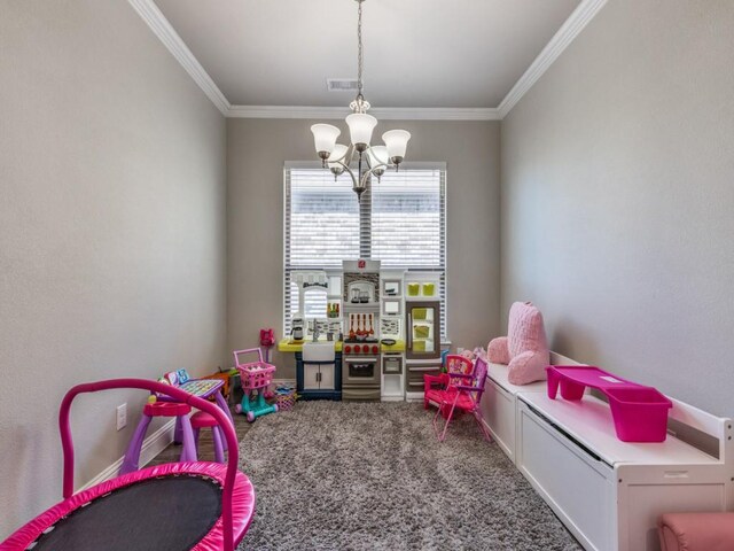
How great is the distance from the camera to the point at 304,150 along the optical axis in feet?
12.3

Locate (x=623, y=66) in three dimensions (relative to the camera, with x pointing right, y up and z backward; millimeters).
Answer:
(1520, 1241, -1971)

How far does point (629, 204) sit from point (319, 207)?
282 cm

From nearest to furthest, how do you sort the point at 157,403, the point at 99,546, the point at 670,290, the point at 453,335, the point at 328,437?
the point at 99,546, the point at 670,290, the point at 157,403, the point at 328,437, the point at 453,335

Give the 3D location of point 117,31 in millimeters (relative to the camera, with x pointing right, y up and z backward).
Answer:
(-1519, 1484, -2023)

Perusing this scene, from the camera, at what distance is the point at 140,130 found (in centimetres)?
224

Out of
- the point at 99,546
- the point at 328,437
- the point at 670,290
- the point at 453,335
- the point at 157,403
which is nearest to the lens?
the point at 99,546

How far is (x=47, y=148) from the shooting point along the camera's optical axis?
5.13 feet

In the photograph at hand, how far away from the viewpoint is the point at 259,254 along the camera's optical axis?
3764mm

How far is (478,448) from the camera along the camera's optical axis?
2.46 metres

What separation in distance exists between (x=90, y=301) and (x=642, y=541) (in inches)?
112

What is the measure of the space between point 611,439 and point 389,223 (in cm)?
279

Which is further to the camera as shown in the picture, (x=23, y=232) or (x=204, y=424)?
(x=204, y=424)

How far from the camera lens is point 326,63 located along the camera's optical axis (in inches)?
113

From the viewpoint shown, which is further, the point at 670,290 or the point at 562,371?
the point at 562,371

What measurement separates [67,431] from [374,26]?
3.02 meters

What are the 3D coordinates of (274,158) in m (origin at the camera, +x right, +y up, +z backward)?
(-1.04, 1.31, -3.75)

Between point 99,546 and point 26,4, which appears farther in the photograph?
point 26,4

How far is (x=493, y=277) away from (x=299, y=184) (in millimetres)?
2468

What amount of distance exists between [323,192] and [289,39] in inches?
59.3

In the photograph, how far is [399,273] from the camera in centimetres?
368

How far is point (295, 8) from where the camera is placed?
2.27 meters

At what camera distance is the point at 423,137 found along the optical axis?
378 cm
